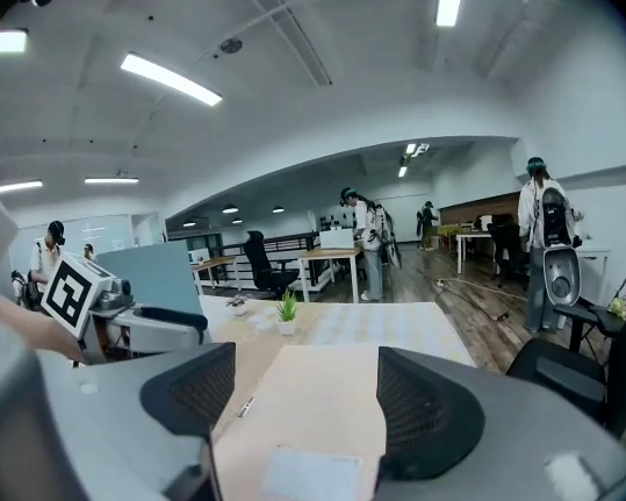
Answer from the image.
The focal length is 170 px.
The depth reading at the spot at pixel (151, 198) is 12.7ft.
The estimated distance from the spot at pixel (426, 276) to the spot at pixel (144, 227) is 24.2ft.
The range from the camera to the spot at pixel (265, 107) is 8.5ft.
